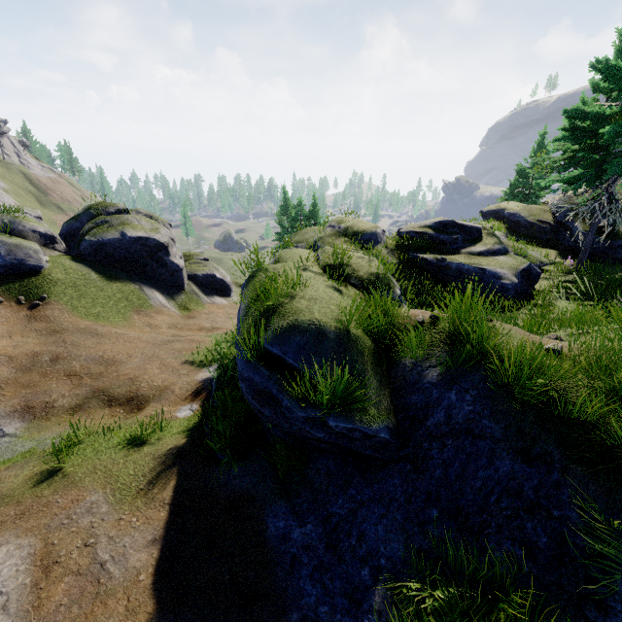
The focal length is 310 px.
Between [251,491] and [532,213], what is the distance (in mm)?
28188

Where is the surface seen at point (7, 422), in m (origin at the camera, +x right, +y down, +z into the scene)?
(-8.34, 3.06, 8.54)

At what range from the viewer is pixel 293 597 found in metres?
4.20

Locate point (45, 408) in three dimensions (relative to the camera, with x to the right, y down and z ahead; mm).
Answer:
(-7719, 2836, 9031)

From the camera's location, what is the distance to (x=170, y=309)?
19703mm

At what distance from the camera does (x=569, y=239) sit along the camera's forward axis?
66.3ft

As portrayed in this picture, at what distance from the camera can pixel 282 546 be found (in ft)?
15.8

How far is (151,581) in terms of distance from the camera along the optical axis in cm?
436

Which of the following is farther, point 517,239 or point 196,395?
point 517,239

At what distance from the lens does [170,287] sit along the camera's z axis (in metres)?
20.8

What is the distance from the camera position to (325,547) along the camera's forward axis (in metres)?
4.84

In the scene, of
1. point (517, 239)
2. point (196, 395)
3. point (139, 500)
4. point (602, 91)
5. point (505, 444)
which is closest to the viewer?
point (505, 444)

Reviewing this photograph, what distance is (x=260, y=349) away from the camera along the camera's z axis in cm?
550

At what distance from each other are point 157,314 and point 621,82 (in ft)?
78.4

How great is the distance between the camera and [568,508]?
3656 millimetres

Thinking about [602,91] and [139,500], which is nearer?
[139,500]

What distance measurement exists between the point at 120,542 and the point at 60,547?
872 millimetres

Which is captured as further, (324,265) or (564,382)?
(324,265)

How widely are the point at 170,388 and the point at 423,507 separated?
26.0ft

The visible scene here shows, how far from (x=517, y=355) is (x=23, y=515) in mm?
8347

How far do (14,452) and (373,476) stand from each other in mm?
8298

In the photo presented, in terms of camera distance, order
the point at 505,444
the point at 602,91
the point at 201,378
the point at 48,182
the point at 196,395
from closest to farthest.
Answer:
the point at 505,444 < the point at 196,395 < the point at 201,378 < the point at 602,91 < the point at 48,182

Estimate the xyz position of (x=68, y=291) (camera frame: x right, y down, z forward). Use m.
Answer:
(-11.31, -0.93, 14.51)
